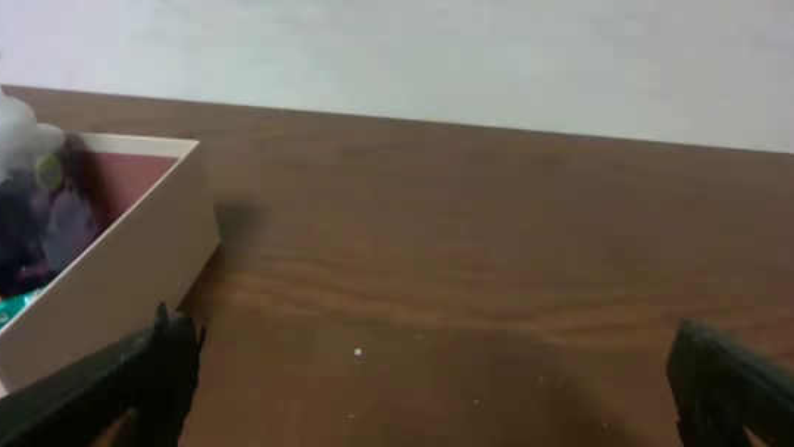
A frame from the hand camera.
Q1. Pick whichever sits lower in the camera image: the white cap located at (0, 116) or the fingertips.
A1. The fingertips.

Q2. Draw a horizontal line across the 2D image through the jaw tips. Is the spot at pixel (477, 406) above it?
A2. Nope.

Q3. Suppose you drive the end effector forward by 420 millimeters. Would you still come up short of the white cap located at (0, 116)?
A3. Nope.

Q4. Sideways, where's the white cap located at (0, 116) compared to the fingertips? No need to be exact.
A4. 26 centimeters left.

